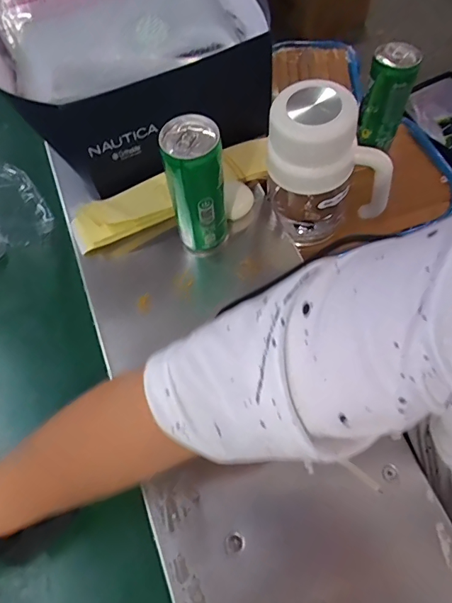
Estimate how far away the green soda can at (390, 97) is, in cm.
56.3
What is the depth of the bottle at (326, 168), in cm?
50.2
